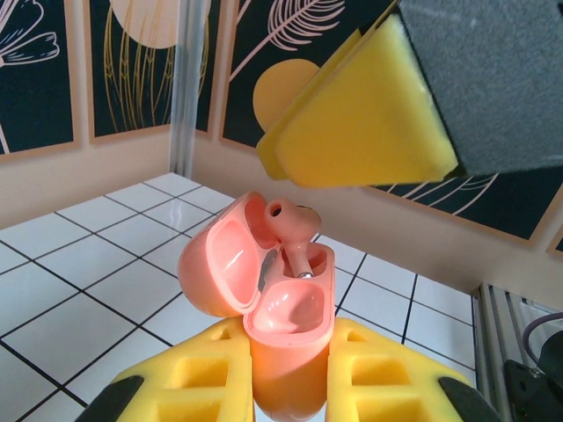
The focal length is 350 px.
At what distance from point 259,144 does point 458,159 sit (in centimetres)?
7.1

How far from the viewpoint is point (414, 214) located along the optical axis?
27.33 inches

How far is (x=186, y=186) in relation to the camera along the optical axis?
0.792 m

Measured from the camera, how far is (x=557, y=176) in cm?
57.5

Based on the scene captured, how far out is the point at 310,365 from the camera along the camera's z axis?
2.94 inches

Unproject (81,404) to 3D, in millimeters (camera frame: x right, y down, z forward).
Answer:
(-189, 183, 328)

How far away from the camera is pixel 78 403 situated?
328 millimetres

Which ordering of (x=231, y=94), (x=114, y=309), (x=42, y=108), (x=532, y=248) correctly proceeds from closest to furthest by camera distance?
(x=114, y=309) < (x=42, y=108) < (x=532, y=248) < (x=231, y=94)

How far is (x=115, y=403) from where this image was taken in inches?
2.18

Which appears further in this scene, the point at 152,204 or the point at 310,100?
the point at 152,204

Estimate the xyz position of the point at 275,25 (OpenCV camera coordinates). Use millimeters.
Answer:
(-8, -372, 684)

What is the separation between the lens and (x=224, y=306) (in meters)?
0.075

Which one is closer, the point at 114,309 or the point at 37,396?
the point at 37,396

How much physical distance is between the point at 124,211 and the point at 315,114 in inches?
25.27

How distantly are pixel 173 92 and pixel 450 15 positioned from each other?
2.661 feet

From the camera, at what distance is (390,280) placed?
620 millimetres

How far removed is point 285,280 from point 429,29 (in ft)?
0.221

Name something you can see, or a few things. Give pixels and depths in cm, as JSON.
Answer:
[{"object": "pink earbud", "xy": [295, 230], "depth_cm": 10.5}, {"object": "salmon-pink charging case", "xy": [290, 303], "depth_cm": 9.3}, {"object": "lid", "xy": [215, 259], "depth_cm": 7.8}]
